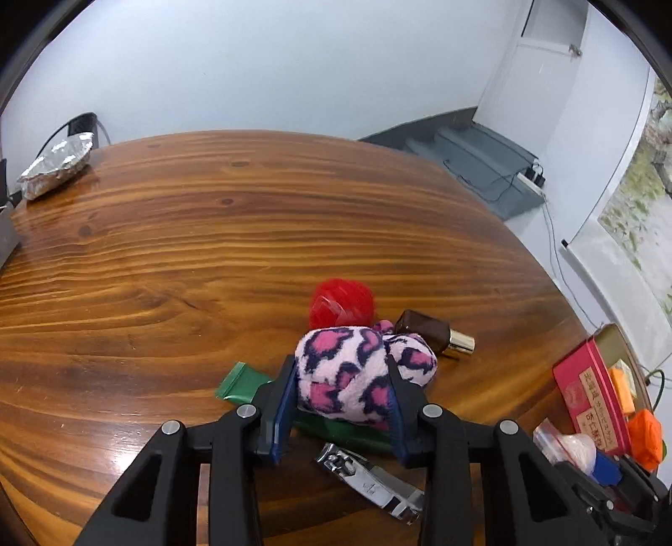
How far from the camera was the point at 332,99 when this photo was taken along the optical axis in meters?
1.262

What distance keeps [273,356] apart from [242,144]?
0.389m

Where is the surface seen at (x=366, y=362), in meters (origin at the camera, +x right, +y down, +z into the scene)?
(0.011, 0.025, 0.096)

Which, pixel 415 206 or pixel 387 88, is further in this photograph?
pixel 387 88

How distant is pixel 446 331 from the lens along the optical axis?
0.166 metres

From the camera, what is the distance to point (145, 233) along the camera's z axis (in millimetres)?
185

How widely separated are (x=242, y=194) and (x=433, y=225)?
238 millimetres

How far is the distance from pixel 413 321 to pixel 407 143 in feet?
5.982

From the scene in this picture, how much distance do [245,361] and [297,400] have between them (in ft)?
0.187

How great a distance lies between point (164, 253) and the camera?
176 mm

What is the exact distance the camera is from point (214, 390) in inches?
4.86

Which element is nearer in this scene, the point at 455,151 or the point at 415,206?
the point at 415,206

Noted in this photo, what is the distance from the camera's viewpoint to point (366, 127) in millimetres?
1447

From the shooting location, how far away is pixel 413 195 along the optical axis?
366mm

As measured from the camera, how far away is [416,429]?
0.229 feet

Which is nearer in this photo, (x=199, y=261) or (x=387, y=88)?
(x=199, y=261)

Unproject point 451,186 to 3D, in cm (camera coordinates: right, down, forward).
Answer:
(23.7, -22.9, 47.3)

